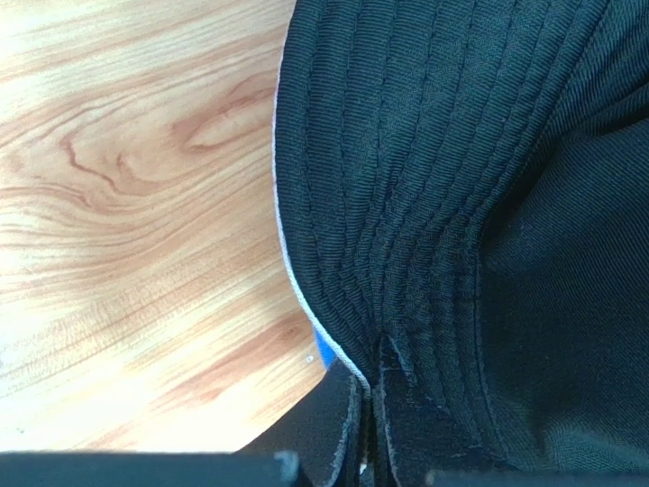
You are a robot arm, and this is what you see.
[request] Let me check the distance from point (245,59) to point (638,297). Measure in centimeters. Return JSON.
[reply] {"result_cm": 18.4}
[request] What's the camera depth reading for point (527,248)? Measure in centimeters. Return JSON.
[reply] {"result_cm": 21.2}
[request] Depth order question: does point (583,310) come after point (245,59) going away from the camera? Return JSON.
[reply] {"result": false}
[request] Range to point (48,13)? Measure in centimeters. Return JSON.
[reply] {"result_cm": 22.9}
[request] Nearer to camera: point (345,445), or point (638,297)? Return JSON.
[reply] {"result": "point (345,445)"}
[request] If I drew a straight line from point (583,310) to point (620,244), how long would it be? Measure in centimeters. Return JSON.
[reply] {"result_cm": 2.5}
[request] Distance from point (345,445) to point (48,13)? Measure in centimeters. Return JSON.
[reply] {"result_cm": 21.4}
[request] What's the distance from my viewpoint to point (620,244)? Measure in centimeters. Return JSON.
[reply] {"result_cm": 19.0}
